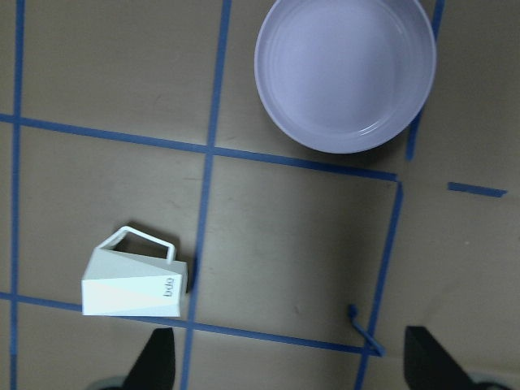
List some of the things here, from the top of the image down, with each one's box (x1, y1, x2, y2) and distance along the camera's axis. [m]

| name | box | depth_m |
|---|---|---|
| white plastic bowl | [254, 0, 436, 153] | 0.439 |
| white box with handle | [82, 226, 187, 317] | 0.423 |
| small blue plastic object | [348, 304, 386, 357] | 0.498 |

